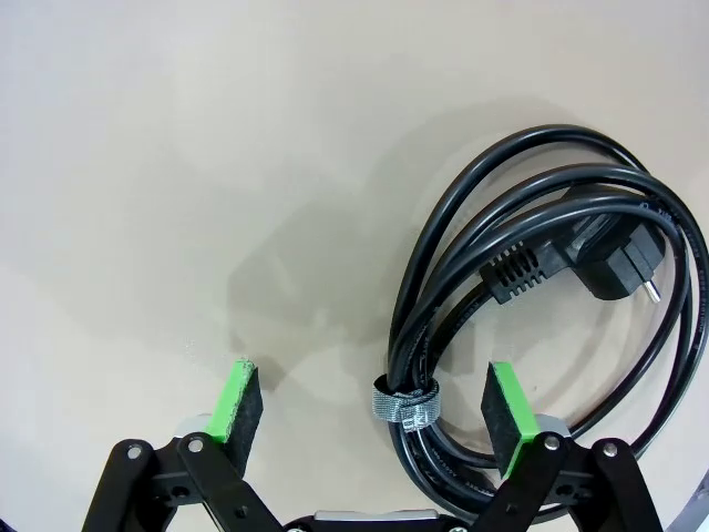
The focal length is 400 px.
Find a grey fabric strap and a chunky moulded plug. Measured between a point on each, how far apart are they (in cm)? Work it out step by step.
Grey fabric strap: at (403, 400), depth ≈ 13.1 cm
Chunky moulded plug: at (614, 261), depth ≈ 11.3 cm
Offset in the image plane ≈ 8.4 cm
Depth offset = 13.1 - 11.3 = 1.8 cm
Straight-line distance = √(offset in the image plane² + depth offset²) = √(8.4² + 1.8²) = 8.6 cm
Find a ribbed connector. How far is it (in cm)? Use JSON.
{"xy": [515, 277], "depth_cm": 12.6}
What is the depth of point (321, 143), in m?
0.128
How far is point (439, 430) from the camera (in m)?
0.143
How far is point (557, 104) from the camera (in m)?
0.126
